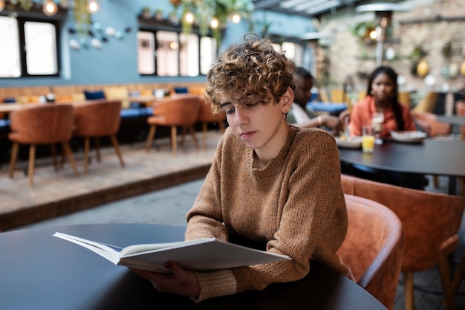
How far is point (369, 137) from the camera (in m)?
2.602
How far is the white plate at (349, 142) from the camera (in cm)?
265.6
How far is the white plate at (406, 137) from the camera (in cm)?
290.2
